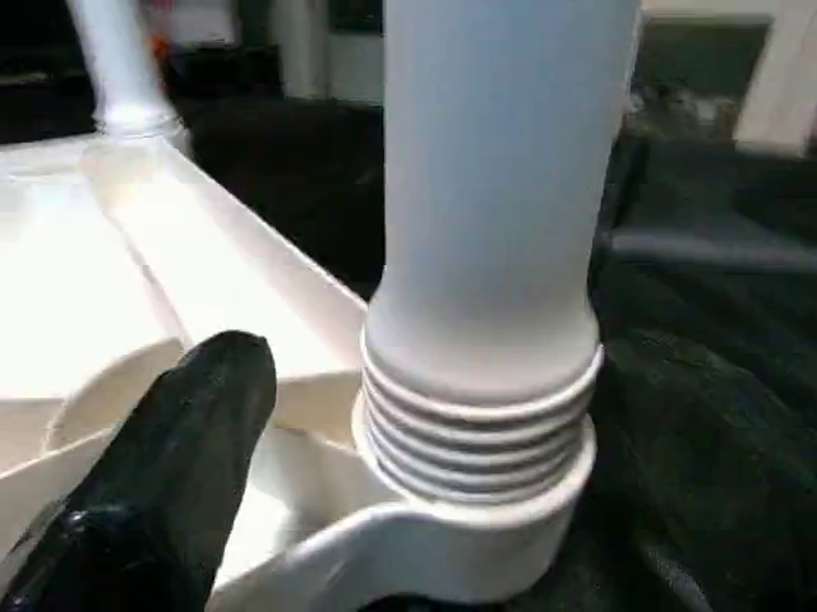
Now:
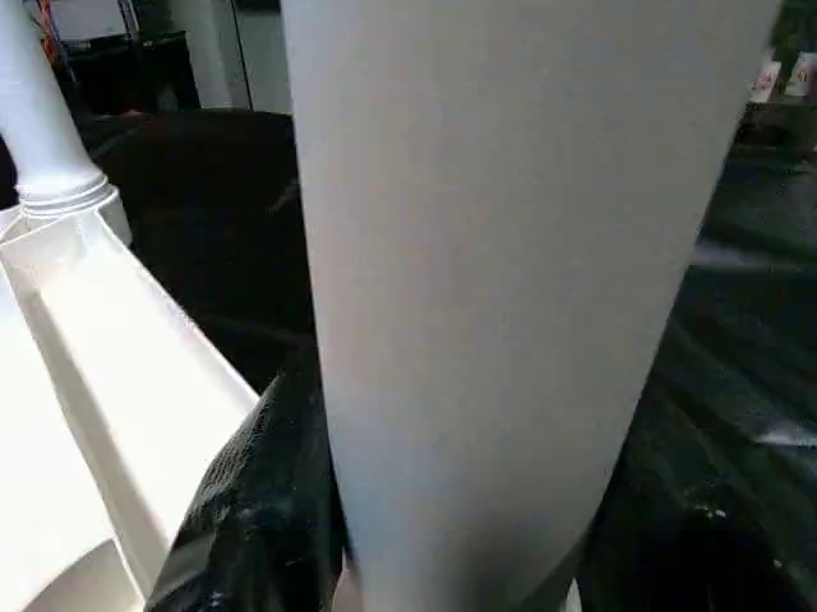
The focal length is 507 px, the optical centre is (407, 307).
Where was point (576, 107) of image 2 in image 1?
out of view
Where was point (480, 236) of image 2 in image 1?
out of view
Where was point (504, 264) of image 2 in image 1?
out of view
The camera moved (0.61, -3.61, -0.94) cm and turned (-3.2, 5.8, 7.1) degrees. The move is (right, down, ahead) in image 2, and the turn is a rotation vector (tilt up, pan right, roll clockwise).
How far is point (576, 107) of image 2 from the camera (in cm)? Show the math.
Match in image 1: out of view, so can't triangulate
Estimated depth ≈ 4.1 cm
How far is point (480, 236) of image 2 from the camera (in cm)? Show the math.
Match in image 1: out of view, so can't triangulate
Estimated depth ≈ 4.8 cm
